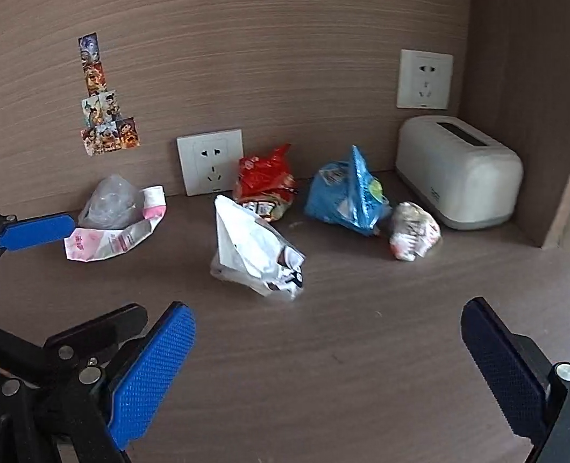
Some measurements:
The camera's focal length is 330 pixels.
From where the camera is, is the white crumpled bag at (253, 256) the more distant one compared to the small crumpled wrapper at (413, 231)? no
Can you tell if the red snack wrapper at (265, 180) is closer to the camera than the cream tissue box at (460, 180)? no
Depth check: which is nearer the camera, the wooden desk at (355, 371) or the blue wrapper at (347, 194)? the wooden desk
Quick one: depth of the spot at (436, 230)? 30.5cm
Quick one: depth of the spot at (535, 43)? 24.3cm
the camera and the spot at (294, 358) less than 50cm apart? yes
